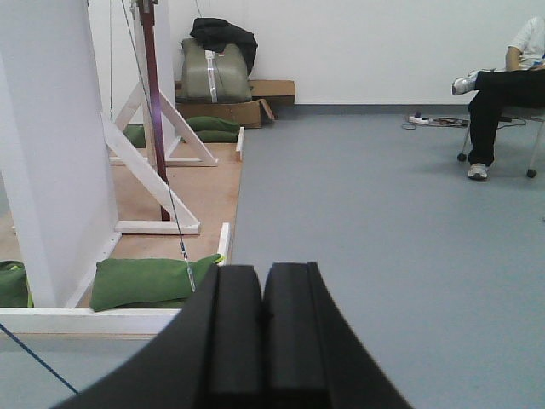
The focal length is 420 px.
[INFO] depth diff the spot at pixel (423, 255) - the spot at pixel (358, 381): 1.77 m.
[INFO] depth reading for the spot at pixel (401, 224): 2.11 m.
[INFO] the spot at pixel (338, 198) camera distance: 2.40 m.
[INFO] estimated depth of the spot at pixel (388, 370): 1.25 m.
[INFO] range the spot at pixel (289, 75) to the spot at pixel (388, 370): 3.32 m.
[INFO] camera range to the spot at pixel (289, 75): 4.14 m.
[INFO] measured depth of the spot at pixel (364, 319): 1.46 m.
